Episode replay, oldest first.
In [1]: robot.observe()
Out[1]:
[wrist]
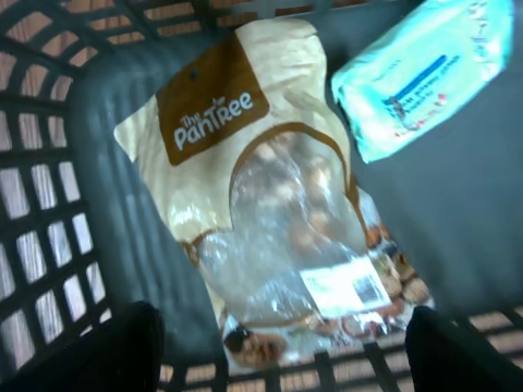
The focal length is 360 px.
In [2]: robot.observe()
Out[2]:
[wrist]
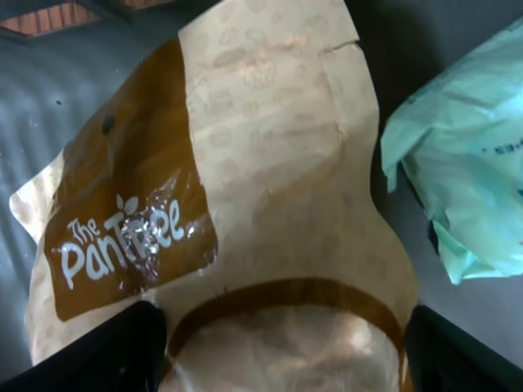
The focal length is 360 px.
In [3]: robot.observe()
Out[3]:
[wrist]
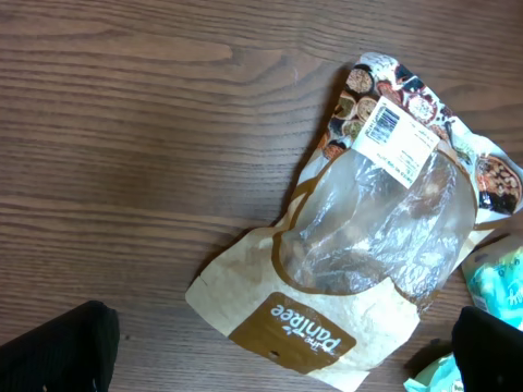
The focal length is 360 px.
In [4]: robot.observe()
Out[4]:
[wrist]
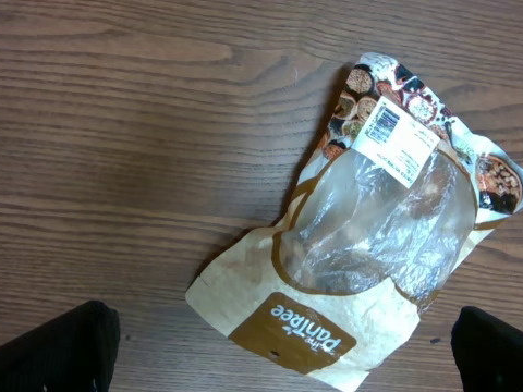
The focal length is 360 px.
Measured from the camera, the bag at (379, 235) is 21.6 cm away.
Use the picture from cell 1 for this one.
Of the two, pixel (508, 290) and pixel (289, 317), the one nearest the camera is pixel (289, 317).
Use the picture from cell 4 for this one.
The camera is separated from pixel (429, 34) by 25.8 cm.
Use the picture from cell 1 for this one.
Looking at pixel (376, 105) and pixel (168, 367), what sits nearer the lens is pixel (376, 105).
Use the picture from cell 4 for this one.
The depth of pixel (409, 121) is 21.3 cm.
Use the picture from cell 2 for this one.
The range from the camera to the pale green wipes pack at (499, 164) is 7.5 cm.
